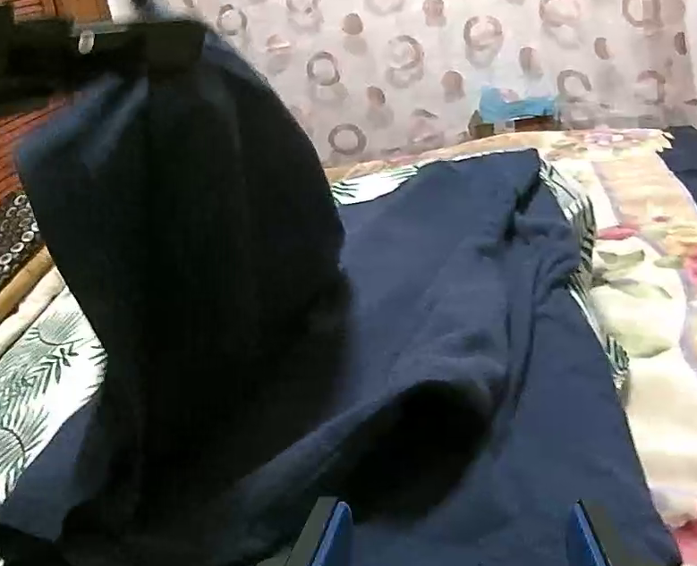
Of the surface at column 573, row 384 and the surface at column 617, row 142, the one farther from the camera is the surface at column 617, row 142.
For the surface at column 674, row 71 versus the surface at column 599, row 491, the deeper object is the surface at column 674, row 71.
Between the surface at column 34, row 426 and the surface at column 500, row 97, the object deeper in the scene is the surface at column 500, row 97.
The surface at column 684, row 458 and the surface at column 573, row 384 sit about thirty-three centimetres from each other.
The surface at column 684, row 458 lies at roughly forty-two centimetres from the camera.
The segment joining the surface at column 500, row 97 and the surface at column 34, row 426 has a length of one hundred ninety-six centimetres.
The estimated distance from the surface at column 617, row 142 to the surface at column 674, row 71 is eighty-one centimetres.
